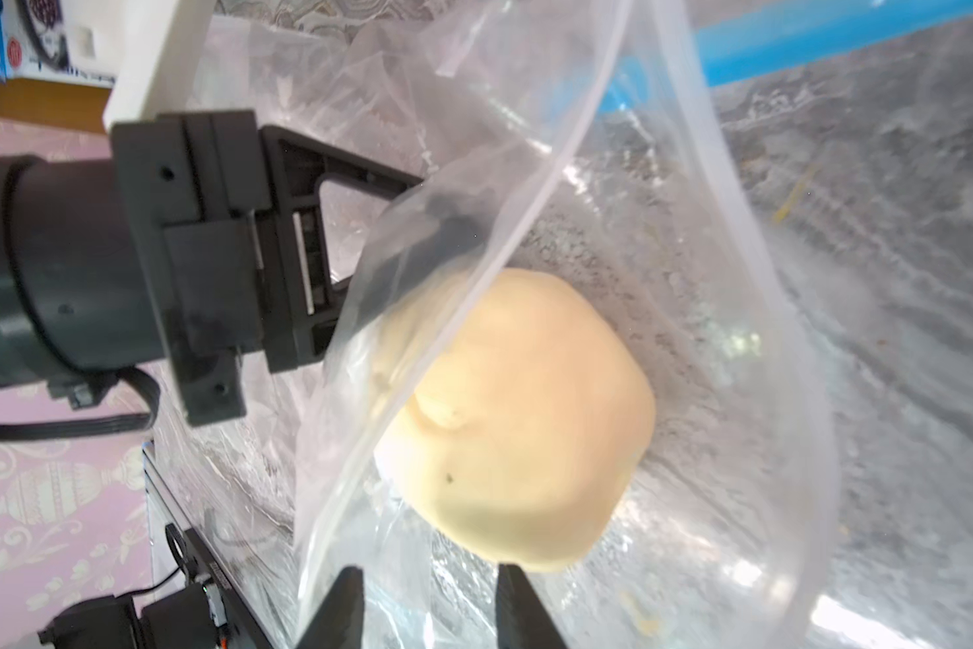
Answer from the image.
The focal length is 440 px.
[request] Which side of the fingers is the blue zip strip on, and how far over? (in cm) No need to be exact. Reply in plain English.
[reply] Lining my fingers up with the blue zip strip takes a sideways move of 9 cm to the right.
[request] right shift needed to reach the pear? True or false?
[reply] True
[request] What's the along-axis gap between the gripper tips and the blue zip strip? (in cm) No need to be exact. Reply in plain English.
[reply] Measured along the approach axis, the fingertips are short of the blue zip strip by 5 cm.
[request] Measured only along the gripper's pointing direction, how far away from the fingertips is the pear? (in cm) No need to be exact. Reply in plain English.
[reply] The forward offset of the pear from the gripper's fingertips along the approach axis is 3 cm.
